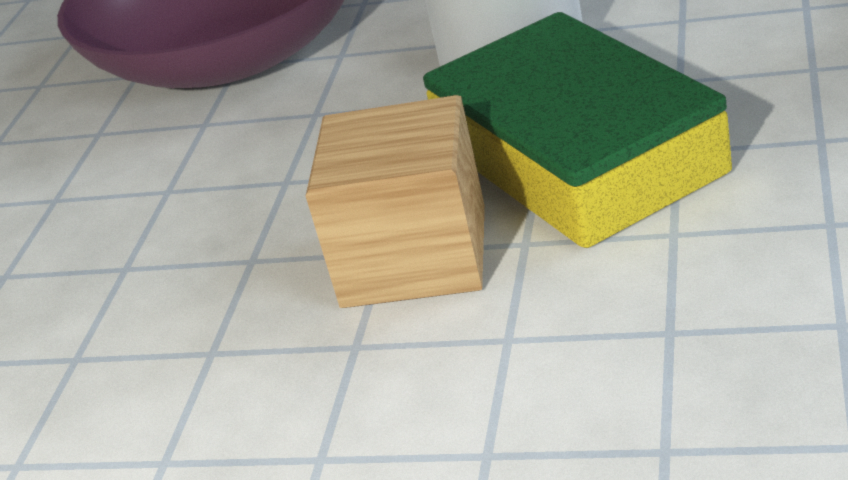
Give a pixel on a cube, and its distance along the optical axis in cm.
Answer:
(398, 202), 46.5 cm

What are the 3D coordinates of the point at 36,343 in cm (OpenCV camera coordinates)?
(-14.7, 3.9, 51.7)

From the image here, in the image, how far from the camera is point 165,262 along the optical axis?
0.544m

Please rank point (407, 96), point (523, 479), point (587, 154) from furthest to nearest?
point (407, 96)
point (587, 154)
point (523, 479)

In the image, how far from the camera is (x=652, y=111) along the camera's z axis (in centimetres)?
49.7

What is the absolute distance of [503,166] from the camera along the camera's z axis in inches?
20.54

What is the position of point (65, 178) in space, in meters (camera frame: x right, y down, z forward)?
(-0.162, -0.028, 0.616)

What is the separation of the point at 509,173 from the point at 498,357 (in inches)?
3.58

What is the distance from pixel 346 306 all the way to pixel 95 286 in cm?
11.2

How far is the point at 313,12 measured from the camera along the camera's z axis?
0.623 meters

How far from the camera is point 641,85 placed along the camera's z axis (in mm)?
513

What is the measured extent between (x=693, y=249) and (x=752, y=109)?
3.67 inches

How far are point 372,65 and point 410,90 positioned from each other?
36mm

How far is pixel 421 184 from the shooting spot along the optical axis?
1.510 ft

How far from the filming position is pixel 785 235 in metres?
0.477

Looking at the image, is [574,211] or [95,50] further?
[95,50]

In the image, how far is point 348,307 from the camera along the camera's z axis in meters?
0.495

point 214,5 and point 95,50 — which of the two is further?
point 214,5
